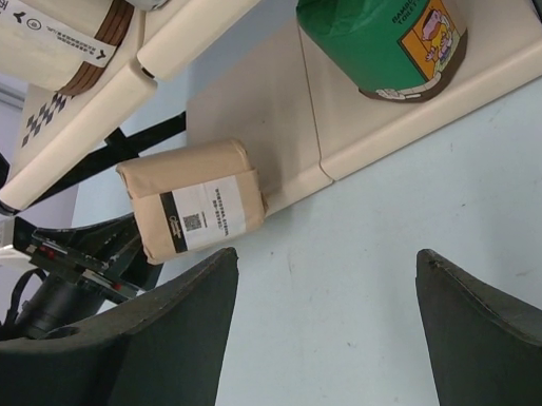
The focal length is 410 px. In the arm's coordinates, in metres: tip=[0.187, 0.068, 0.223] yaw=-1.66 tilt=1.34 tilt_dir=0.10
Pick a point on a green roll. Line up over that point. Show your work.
Green roll: pixel (381, 13)
Spot straight below the gripper: (503, 320)
Error right in the image ≈ -0.010 m
Error up in the image ≈ 0.193 m
Image right, in the arm's axes = (cos(yaw), sin(yaw)) = (cos(-1.66), sin(-1.66)) = (-0.089, -0.996)
Image up, in the arm's axes = (-sin(yaw), cos(yaw)) = (0.996, -0.089)
Move = error right · image right + error up · image up = -0.010 · (-0.089, -0.996) + 0.193 · (0.996, -0.089) = (0.193, -0.007) m
New position = tip + move = (0.187, 0.068) + (0.193, -0.007) = (0.380, 0.061) m
Length of the move = √(0.193² + (-0.007)²) = 0.193 m
Lined up to begin with (within 0.02 m)? 0.193 ≥ 0.02, so no
